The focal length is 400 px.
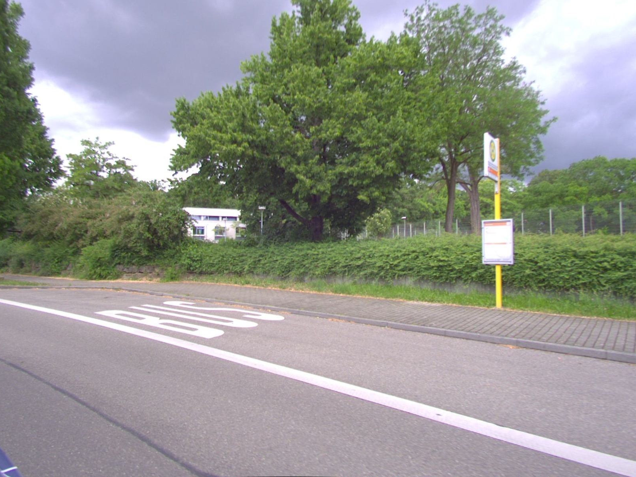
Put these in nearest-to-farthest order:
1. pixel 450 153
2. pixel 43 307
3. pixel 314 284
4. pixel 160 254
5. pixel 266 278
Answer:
pixel 43 307, pixel 314 284, pixel 266 278, pixel 160 254, pixel 450 153

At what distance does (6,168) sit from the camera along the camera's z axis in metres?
14.8

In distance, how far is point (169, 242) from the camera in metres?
14.9

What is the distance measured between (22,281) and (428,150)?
16307mm

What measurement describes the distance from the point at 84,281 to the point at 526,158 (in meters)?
18.3

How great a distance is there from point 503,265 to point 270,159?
745 centimetres

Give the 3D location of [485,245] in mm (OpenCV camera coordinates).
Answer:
(4160, 162, 10218)

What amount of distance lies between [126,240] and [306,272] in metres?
7.07

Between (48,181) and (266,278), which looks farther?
(48,181)

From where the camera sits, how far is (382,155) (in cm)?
1223

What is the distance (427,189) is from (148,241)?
2320 cm

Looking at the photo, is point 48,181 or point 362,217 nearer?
point 362,217

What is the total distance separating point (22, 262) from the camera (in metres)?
18.7

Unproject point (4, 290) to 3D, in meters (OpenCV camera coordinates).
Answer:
(-10.81, 1.76, 13.01)

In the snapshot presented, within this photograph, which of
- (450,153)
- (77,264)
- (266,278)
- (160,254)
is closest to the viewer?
(266,278)

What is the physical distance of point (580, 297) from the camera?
27.3 feet

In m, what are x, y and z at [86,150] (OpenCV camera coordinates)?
(-33.41, -12.36, 55.17)

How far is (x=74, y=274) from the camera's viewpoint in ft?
52.4

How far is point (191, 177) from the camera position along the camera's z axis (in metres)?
15.0

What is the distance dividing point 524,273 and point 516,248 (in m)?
1.30

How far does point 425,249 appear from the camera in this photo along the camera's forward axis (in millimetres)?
10836

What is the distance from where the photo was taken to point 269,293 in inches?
433

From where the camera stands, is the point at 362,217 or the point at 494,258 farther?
the point at 362,217
